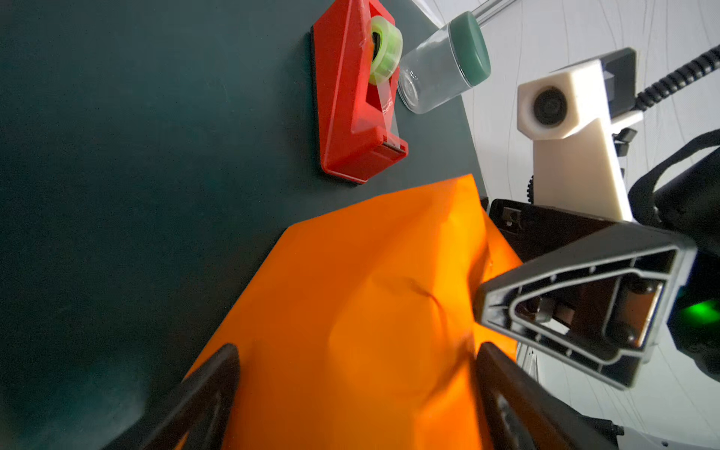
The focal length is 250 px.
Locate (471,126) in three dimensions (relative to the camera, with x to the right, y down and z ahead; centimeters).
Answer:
(29.5, -21.9, 64.7)

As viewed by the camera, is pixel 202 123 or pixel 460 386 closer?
pixel 460 386

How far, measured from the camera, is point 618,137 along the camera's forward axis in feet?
0.438

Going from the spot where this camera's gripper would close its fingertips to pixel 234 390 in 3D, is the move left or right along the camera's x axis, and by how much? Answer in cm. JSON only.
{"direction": "left", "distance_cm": 4.4}

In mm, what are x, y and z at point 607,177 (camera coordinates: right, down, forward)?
(131, -19, 132)

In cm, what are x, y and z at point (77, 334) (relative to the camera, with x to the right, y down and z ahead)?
(-12.2, 4.8, 10.9)

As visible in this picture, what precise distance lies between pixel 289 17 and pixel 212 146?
0.521 ft

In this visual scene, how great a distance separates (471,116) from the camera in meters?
0.645

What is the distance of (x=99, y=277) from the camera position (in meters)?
0.118

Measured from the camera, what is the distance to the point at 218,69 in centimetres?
18.0

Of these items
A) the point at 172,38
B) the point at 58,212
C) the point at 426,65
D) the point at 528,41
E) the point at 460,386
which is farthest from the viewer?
the point at 528,41

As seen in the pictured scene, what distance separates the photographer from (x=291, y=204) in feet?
0.663

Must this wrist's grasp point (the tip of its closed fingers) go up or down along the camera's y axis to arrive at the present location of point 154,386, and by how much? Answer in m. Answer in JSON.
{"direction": "down", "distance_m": 0.027}

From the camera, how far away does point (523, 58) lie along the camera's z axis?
56.7 cm

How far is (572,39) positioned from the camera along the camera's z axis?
1.695 feet

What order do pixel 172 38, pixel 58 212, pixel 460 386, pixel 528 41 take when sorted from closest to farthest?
pixel 460 386
pixel 58 212
pixel 172 38
pixel 528 41

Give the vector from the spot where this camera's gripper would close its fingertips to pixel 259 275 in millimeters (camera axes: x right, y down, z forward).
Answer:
(-63, -16, 71)

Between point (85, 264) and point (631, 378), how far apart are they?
252mm

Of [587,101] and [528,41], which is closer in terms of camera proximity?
[587,101]

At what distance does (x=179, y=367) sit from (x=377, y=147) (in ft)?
0.590

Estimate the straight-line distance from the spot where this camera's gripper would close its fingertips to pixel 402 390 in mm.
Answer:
25

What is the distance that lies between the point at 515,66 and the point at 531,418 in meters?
0.711

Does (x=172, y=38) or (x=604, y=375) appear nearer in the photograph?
(x=604, y=375)

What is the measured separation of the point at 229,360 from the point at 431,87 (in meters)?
0.372

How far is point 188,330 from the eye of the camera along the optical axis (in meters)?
0.138

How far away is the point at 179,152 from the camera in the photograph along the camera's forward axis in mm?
152
